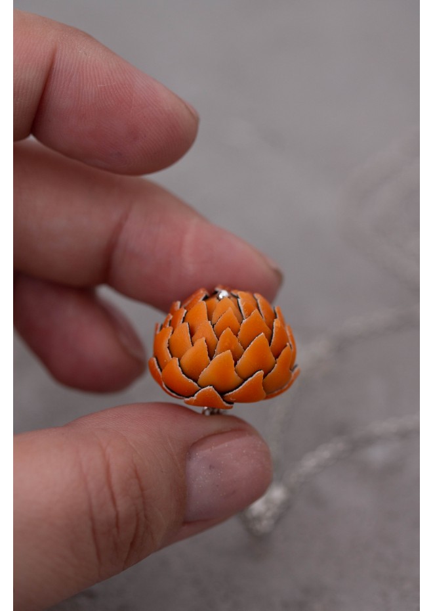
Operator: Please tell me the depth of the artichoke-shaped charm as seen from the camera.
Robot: 14 cm
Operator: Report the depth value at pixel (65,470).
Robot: 13 cm
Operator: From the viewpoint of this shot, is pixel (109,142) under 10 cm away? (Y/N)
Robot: N
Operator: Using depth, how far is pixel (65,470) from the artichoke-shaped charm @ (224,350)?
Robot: 3 cm
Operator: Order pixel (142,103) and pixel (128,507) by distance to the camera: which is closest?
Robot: pixel (128,507)
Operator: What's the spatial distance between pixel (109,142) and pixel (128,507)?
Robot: 6 cm
